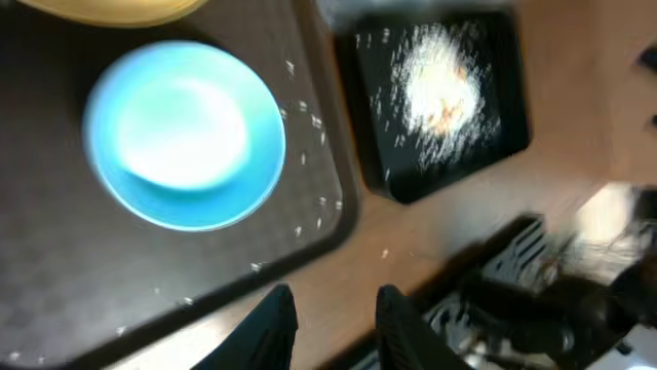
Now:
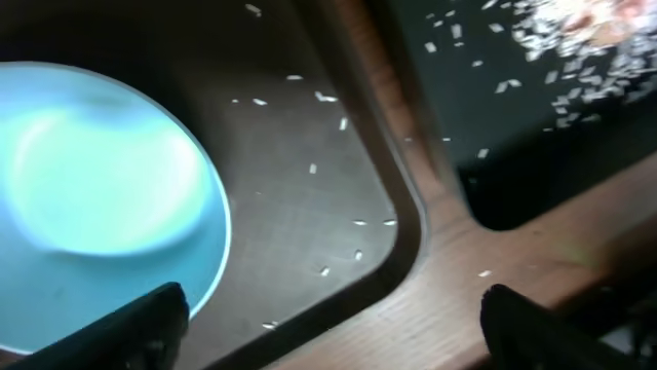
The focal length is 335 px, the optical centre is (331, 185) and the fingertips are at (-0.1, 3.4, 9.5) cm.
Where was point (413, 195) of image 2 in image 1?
[355, 184]
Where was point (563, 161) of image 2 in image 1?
[424, 184]
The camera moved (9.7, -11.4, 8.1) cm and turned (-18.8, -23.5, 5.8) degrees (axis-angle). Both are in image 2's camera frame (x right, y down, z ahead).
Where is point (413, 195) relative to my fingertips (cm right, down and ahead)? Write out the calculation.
Same point in image 1: (355, 184)
Lens distortion: small
Without the rotation = (355, 184) rotated by (18.8, 23.5, -5.8) degrees = (507, 49)
Parallax in y = 49 - 195 = -146 px
Pixels from centre = 49 - 185 = -136 px
Depth = (focal length * move down - pixels from centre * move ahead) / parallax = (335 * (-11.4) - (-136) * 8.1) / (-146) = (-3819 - (-1101.6)) / (-146) = -2717.4 / (-146) = 18.6 cm
Right of the camera = (x - centre x) * depth / focal length = (413 - 331) * 18.6 / 335 = 4.6 cm
Down from the camera = (y - centre y) * depth / focal length = (195 - 185) * 18.6 / 335 = 0.6 cm
Offset = (right, down, depth) - fingertips = (4.6, 0.6, 18.6) - (-0.1, 3.4, 9.5) = (4.7, -2.8, 9.1) cm
Would the fingertips close on that exact spot? no
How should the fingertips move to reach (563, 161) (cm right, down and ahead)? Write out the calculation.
Same point in image 1: (424, 184)
Lens distortion: small
Without the rotation = (424, 184) rotated by (18.8, 23.5, -5.8) degrees = (611, 31)
Parallax in y = 31 - 161 = -130 px
Pixels from centre = 31 - 185 = -154 px
Depth = (focal length * move down - pixels from centre * move ahead) / parallax = (335 * (-11.4) - (-154) * 8.1) / (-130) = (-3819 - (-1247.4)) / (-130) = -2571.6 / (-130) = 19.8 cm
Right of the camera ≈ 13.9 cm
Down from the camera ≈ -1.4 cm
Offset = (right, down, depth) - fingertips = (13.9, -1.4, 19.8) - (-0.1, 3.4, 9.5) = (14.0, -4.8, 10.3) cm
Would the fingertips close on that exact spot? no
